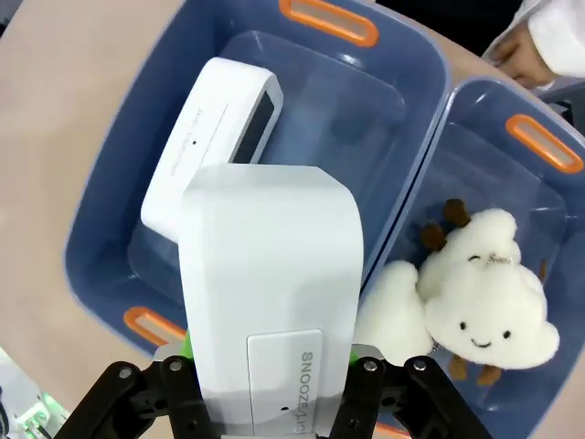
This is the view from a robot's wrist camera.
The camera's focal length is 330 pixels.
**Question:** camera distance: pixel (127,285) less than pixel (272,206)?
**Answer:** no

**Question:** Report the depth value at pixel (257,427).
**Answer:** 94 millimetres

**Question:** How far off is pixel (368,70) from whoever took this picture?
**Answer:** 262 millimetres

**Question:** depth check: pixel (215,413) vs pixel (354,158), which is farther
**Answer:** pixel (354,158)

**Question:** I'm wondering how far pixel (127,285) is from pixel (272,206).
**Answer:** 239 millimetres

**Question:** What is the depth value of pixel (510,288)?
**Answer:** 177 millimetres

